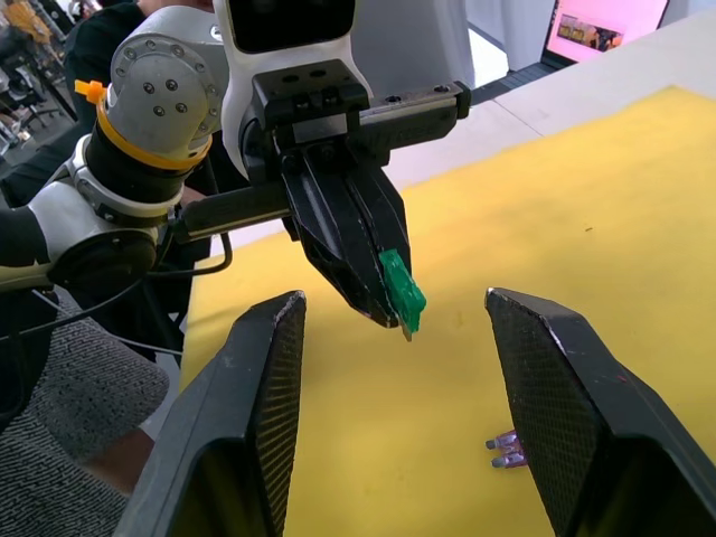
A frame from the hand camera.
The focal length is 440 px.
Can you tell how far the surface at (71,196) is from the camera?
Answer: 26.3 cm.
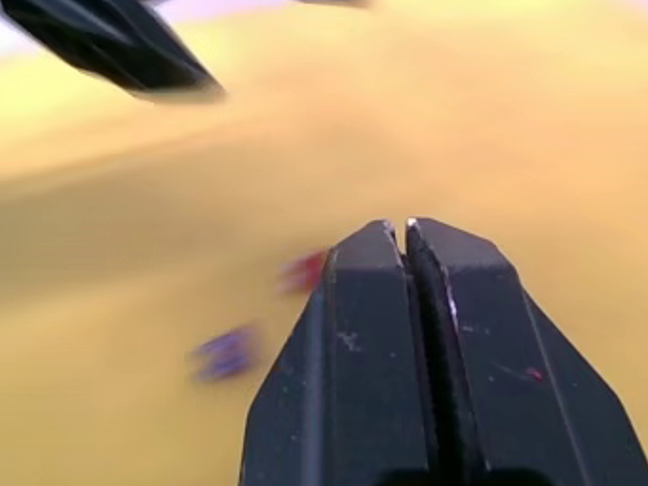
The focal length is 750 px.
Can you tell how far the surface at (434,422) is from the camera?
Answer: 6.5 cm.
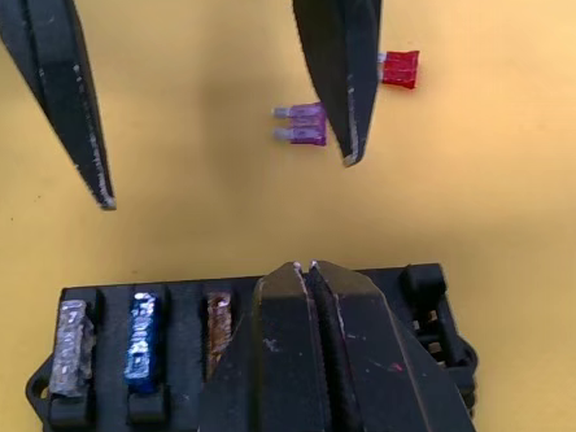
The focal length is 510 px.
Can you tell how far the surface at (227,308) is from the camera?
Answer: 12.0 cm.
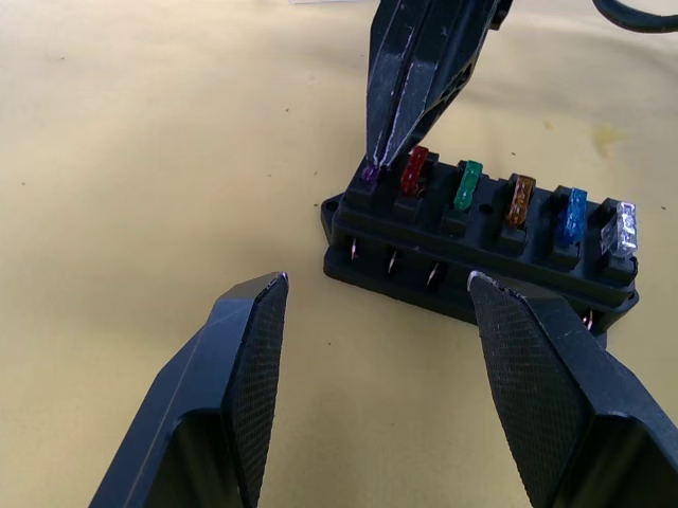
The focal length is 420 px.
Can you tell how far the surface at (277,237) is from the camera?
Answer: 15.7 cm.
